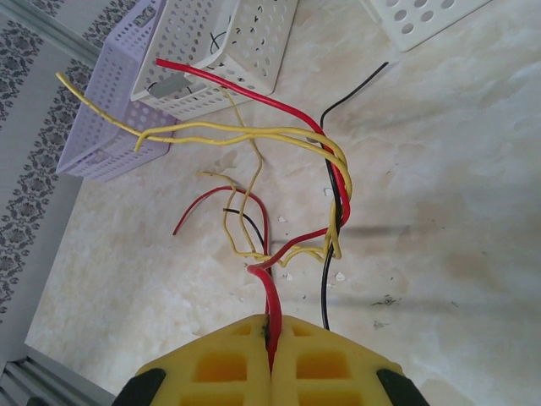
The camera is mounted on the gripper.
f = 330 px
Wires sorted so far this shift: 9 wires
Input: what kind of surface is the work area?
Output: Pale, marble-patterned surface
Input: What's the distance between the table at (456, 186) and pixel (392, 310) (mm)? A rough figure will do.
Output: 90 millimetres.
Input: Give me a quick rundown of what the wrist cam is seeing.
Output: A yellow gripper is at the bottom of the frame, with a tangle of red, yellow and black wires in front of it. The wires lie over a pale marbled surface, and perforated plastic baskets in white and light purple sit along the top. Patterned grey material shows on the left.
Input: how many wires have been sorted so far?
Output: 9 wires have been sorted so far this shift.
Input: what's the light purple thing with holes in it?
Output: A plastic basket
